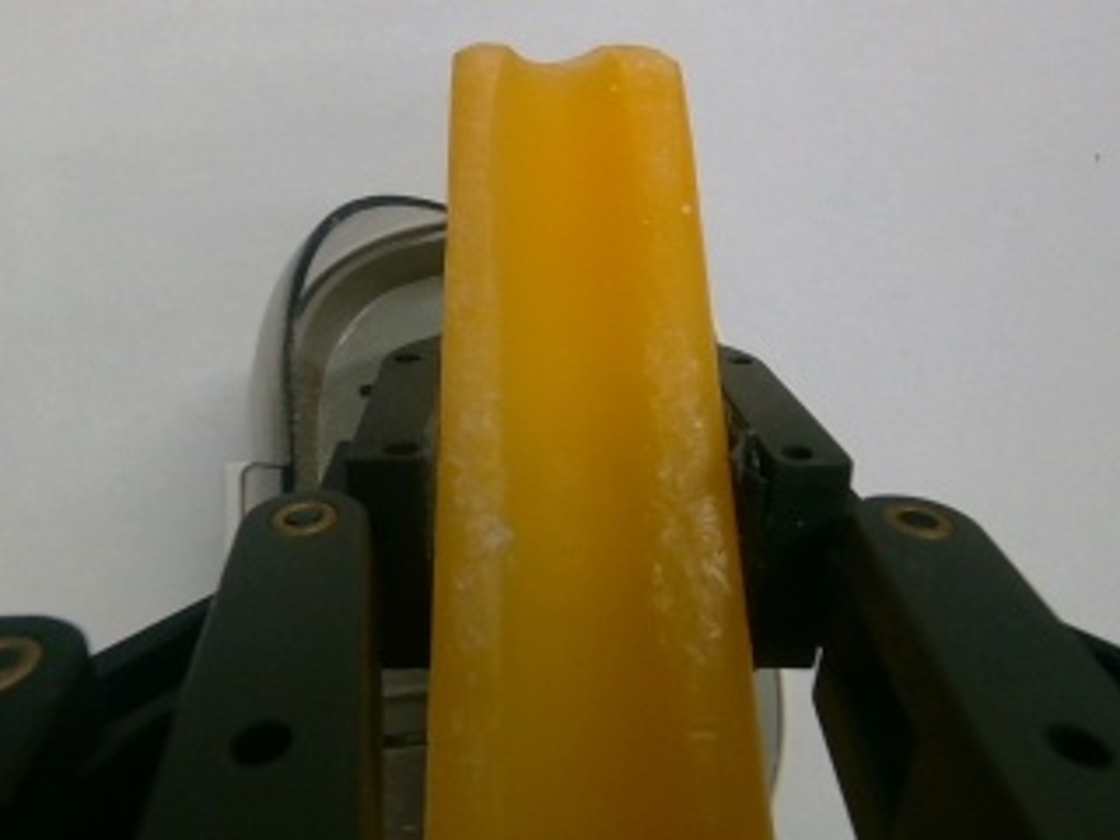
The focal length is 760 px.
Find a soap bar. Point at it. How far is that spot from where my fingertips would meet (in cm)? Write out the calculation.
Where the fingertips would meet: pixel (551, 387), depth ≈ 10.8 cm
Soap bar: pixel (593, 701), depth ≈ 7.4 cm
Ahead = object depth - fingertip depth = 7.4 - 10.8 = -3.4 cm
Right of the fingertips ≈ 0.3 cm
Down from the fingertips ≈ 3.2 cm
Distance = sqrt(ahead^2 + right^2 + down^2) = sqrt((-3.4)^2 + 0.3^2 + 3.2^2) = 4.7 cm
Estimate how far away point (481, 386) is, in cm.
8.4
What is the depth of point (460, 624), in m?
0.08
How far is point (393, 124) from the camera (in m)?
0.20
